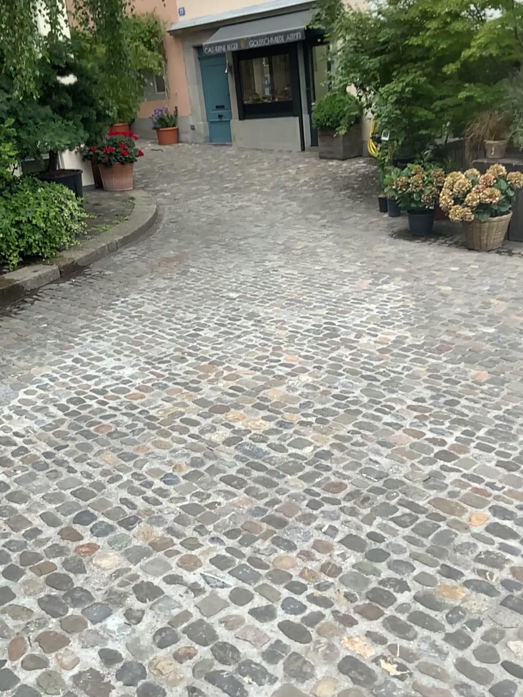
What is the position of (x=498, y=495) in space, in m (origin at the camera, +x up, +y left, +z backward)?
(-0.59, -0.95, -2.87)

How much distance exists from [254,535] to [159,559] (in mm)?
361

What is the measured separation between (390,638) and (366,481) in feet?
3.06

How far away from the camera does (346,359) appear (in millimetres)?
4399

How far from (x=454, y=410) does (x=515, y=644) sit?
5.37ft

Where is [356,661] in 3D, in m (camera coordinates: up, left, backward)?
(-0.91, -0.27, -2.09)

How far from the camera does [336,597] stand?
2354mm

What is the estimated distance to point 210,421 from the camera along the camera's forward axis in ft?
12.2

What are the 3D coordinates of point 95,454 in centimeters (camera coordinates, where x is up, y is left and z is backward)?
(-50, 78, -341)

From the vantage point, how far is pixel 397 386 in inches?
156

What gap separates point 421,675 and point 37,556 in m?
1.42

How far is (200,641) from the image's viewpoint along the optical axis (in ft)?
7.22

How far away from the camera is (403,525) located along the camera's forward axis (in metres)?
2.72

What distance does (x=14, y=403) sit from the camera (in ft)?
13.3

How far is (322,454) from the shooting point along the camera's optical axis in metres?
3.29

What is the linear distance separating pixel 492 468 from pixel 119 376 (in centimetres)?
228

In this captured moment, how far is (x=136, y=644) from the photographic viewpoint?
2203 millimetres
